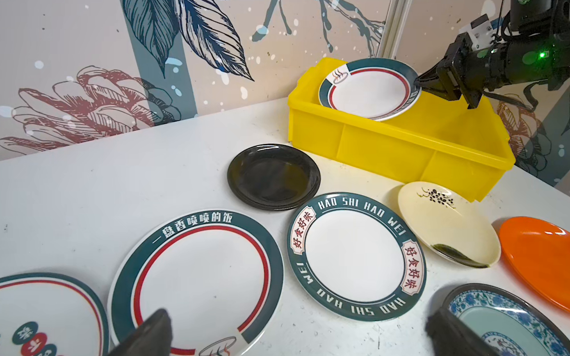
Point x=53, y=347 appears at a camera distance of 10 inches.
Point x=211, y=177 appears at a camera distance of 17 inches.
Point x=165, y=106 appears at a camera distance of 21 inches.
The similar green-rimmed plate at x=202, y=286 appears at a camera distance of 12 inches.
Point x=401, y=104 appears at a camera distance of 19 inches.
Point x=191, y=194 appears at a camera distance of 16 inches.
